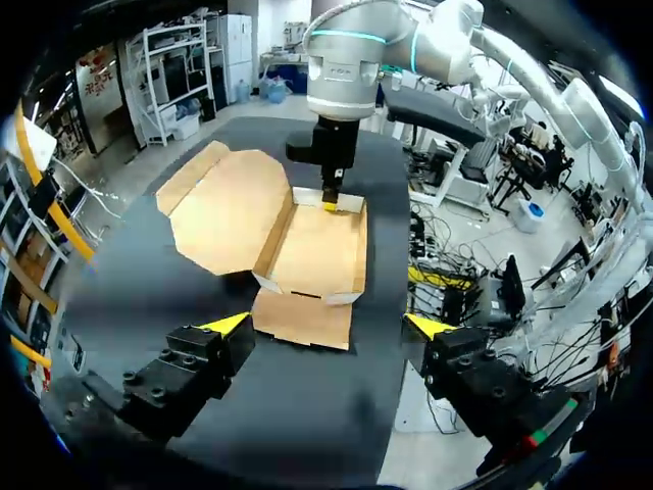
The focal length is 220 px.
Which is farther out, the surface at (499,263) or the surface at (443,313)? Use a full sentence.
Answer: Ranking the surface at (499,263) and the surface at (443,313) by depth, the farther comes out as the surface at (499,263).
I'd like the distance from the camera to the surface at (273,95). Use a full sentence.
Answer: The surface at (273,95) has a depth from the camera of 3.07 metres.
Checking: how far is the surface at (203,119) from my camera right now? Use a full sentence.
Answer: Measured from the camera, the surface at (203,119) is 2.62 metres away.
